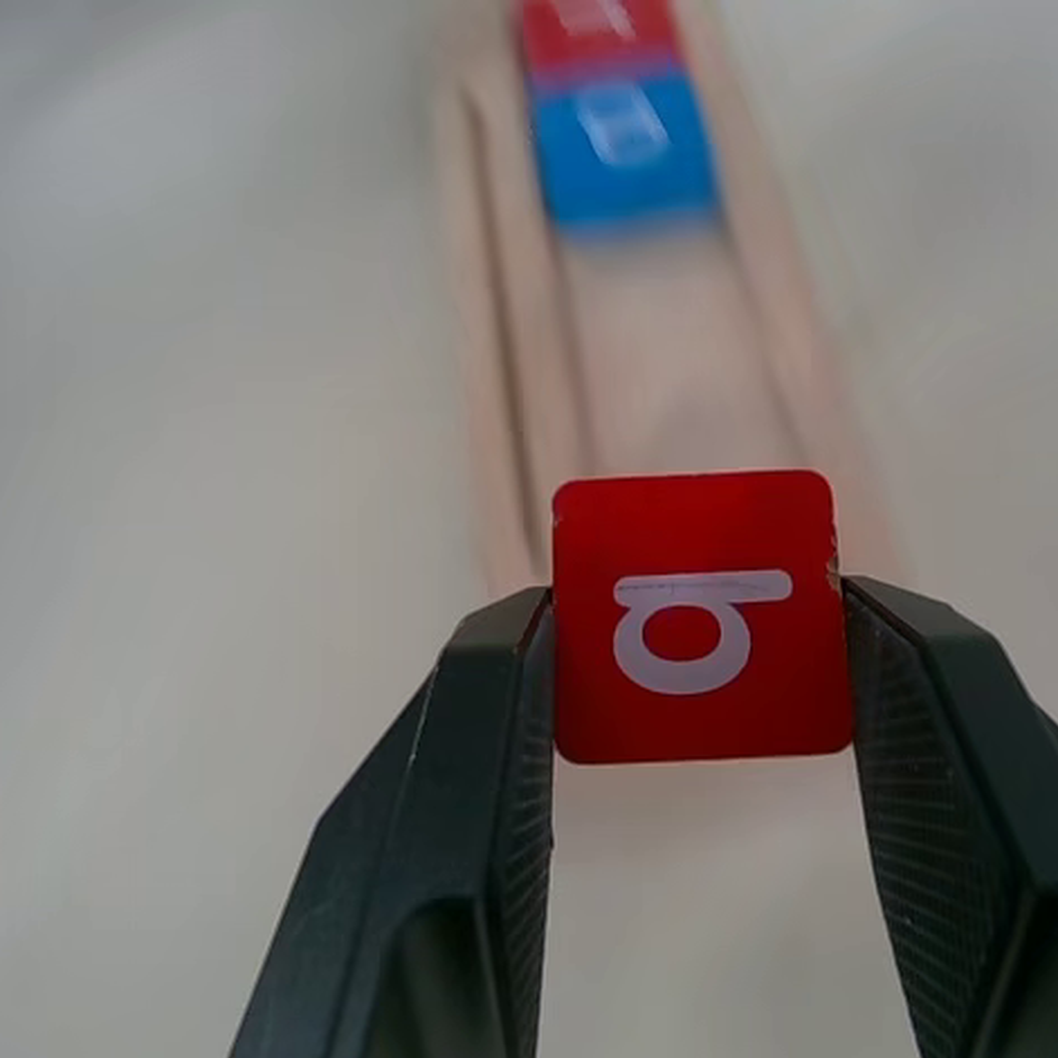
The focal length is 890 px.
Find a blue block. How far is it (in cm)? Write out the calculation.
Location: (625, 151)
Edges: (540, 161), (706, 138)
Size in the image = sqrt((706 - 540)^2 + (161 - 138)^2) = 168 px
Real size: about 3.5 cm
Distance = focal length * real size / size in the image = 890 * 3.5 / 168 = 18.5 cm
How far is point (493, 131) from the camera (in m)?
0.187
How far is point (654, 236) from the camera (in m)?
0.176
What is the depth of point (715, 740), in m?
0.095
